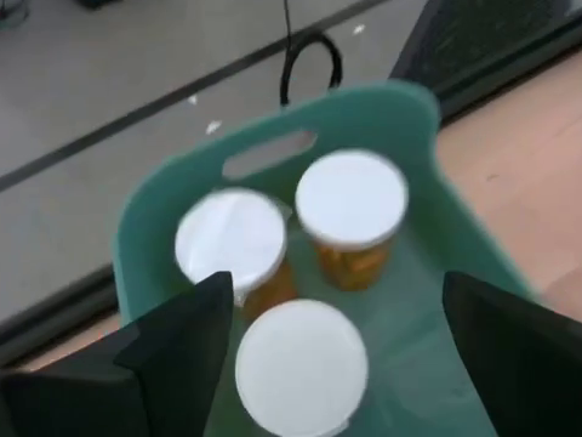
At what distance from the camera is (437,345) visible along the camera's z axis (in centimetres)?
19.1

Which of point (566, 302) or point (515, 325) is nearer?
point (515, 325)

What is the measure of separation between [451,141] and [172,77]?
160.0 cm

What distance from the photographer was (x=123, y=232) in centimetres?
15.2

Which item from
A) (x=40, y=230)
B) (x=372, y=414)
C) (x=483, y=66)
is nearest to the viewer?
(x=372, y=414)

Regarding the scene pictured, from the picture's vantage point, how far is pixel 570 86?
0.256 metres

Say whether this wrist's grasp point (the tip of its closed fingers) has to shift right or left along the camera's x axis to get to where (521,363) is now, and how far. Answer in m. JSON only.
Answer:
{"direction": "right", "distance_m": 0.030}

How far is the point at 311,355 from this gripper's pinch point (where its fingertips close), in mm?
34

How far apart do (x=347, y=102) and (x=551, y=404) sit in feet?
0.455

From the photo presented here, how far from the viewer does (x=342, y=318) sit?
135 millimetres

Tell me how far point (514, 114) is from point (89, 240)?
1292 mm

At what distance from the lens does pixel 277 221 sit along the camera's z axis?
0.517ft

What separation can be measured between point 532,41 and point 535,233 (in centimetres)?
13.5

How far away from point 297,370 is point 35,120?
6.125 ft

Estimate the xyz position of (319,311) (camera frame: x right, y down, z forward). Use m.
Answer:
(0.010, 0.032, 0.137)

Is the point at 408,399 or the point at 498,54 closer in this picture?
the point at 408,399

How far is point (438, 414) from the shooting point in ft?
0.580

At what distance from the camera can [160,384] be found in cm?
6.6

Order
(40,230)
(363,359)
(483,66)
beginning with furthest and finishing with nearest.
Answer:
(40,230) → (483,66) → (363,359)

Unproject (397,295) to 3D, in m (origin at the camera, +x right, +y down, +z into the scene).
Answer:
(0.056, 0.041, 0.205)

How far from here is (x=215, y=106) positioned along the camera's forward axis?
1.509 meters

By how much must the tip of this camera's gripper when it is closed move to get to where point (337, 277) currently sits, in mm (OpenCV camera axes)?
(10, 10, 91)

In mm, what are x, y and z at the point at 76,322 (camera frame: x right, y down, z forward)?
(-114, 55, 212)

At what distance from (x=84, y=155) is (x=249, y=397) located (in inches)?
61.12

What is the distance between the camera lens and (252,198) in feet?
0.536

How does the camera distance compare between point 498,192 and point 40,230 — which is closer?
point 498,192

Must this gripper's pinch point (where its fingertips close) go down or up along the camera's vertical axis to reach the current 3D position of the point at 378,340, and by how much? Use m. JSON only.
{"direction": "down", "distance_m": 0.042}
